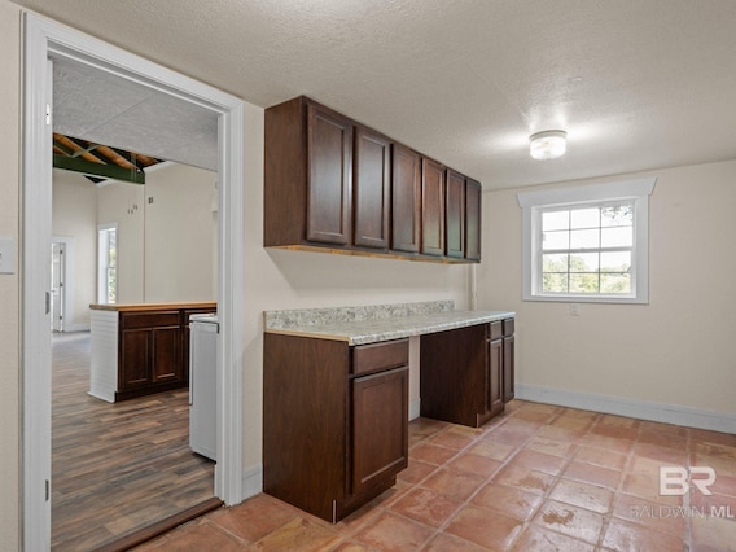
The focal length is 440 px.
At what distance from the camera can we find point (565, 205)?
14.8 feet

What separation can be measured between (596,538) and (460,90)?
2.38m

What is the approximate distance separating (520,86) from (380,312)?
1949 mm

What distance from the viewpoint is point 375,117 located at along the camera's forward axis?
111 inches

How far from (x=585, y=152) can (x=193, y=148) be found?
3.10 metres

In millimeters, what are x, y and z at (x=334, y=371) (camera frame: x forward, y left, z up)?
(2268, 169, -490)

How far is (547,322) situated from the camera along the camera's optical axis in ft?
14.9

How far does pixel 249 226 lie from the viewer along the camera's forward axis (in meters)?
2.58

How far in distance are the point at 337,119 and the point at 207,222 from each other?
429cm

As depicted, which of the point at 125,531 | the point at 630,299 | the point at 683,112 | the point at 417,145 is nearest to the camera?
the point at 125,531

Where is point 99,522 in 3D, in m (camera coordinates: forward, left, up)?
(2.26, 1.36, -1.25)

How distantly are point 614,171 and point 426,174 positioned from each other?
1.86 m

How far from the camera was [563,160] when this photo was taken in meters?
3.71

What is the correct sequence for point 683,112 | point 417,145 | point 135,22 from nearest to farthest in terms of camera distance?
point 135,22, point 683,112, point 417,145

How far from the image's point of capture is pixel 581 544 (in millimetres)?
2049

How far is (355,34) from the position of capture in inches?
73.6

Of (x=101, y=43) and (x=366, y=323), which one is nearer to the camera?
(x=101, y=43)

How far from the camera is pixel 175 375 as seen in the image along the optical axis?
4951 millimetres

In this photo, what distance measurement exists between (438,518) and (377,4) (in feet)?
7.88

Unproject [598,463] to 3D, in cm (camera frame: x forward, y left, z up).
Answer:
(299, -158, -128)

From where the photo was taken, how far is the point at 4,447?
168 centimetres

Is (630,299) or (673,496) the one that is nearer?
(673,496)

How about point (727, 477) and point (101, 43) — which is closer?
point (101, 43)
